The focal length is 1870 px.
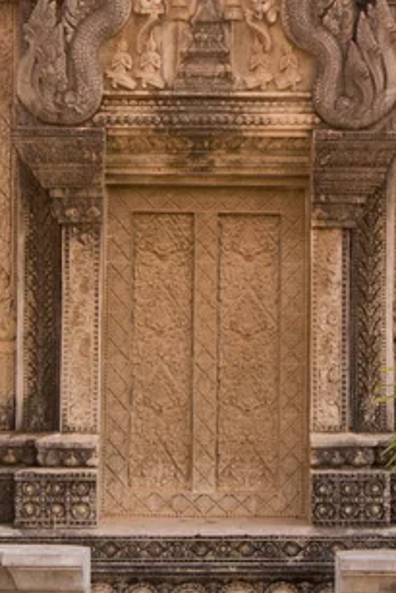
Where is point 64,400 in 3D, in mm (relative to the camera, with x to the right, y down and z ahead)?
(-852, 667, 11943)

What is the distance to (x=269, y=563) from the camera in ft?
37.8

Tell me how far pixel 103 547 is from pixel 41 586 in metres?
2.30

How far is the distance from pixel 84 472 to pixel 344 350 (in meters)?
1.85

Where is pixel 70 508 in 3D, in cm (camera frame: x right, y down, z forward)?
(-80, 133, 1174)

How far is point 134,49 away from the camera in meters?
12.0

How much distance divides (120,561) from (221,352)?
5.55ft

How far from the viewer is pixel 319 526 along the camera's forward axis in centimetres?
1177

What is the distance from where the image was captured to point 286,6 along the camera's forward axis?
12.0 metres

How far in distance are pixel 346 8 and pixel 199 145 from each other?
1.29 meters

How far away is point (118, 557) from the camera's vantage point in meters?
11.5

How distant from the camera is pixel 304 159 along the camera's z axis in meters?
12.1

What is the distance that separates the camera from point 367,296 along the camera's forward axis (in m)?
12.2

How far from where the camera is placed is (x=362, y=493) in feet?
38.6

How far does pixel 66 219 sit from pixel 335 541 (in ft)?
8.75

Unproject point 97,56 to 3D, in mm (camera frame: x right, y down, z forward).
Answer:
(-642, -1531, 11952)

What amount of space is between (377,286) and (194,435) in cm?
157

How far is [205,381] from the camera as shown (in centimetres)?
1240
